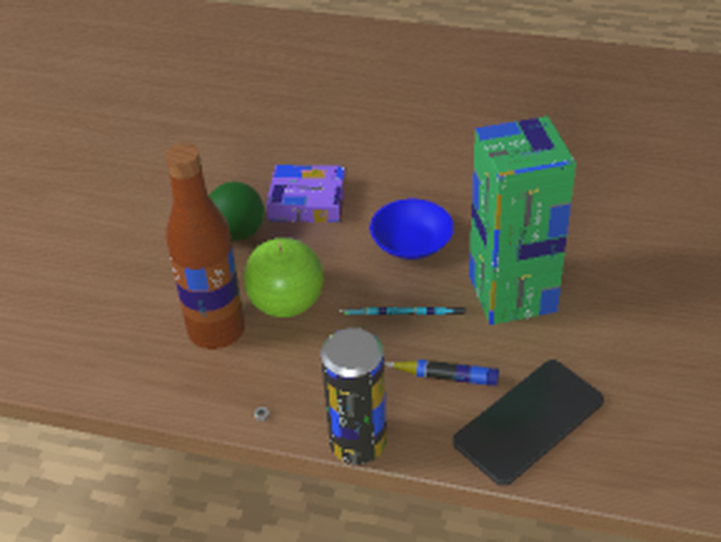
depth check: the box at (305, 193) vs the phone at (527, 423), which is farther -> the box
depth check: the surface at (552, 540) vs the ball at (240, 208), which is farther -> the surface at (552, 540)
depth check: the bowl at (410, 228) vs the surface at (183, 268), which is farther -> the bowl at (410, 228)
depth check: the surface at (73, 241) vs the surface at (193, 310), which is farther -> the surface at (73, 241)
what is distance between the ball at (240, 208) and the bowl at (410, 228)
Measure in inches. -> around 7.6 inches
